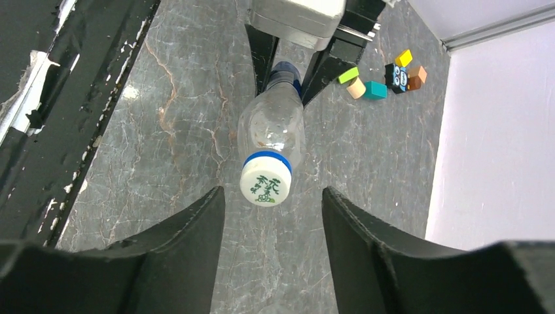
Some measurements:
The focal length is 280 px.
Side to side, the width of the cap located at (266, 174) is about 0.029 m.
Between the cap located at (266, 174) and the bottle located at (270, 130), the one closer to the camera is the cap.
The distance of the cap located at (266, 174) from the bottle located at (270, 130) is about 0.041 m.
